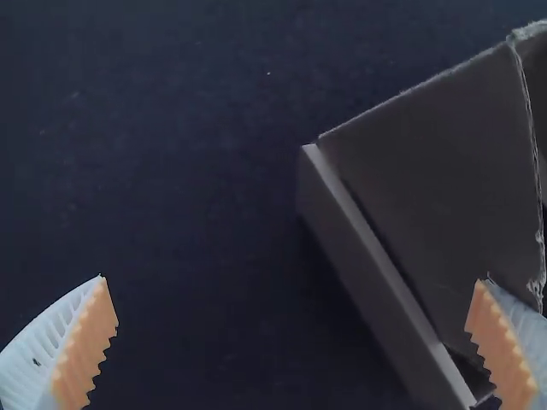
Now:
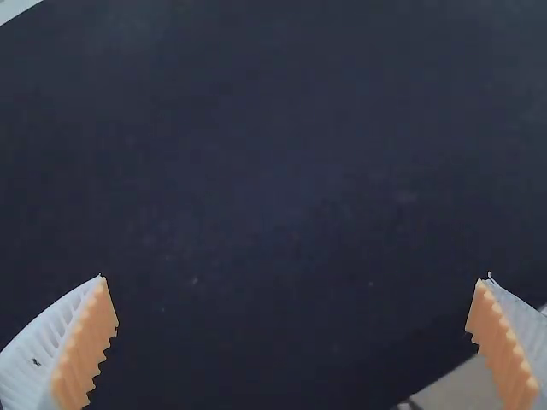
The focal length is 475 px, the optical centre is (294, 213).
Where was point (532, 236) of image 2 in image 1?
[456, 34]
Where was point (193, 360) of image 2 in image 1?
[68, 181]
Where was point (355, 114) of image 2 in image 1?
out of view
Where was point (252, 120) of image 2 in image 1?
out of view
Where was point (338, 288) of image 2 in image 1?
[229, 80]
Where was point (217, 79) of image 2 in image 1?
out of view
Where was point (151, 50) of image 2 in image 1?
out of view
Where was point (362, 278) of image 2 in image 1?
[257, 69]
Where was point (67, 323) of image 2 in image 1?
on the gripper
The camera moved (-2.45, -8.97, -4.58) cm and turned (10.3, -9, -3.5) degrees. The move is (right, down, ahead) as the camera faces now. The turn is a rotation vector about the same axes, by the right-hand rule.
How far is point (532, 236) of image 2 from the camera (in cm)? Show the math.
In image 1: (456, 34)
Lens distortion: too large to triangulate
Depth by eye: about 35.6 cm
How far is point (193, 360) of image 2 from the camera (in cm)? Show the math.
In image 1: (68, 181)
Lens distortion: too large to triangulate
Depth by eye: about 33.8 cm
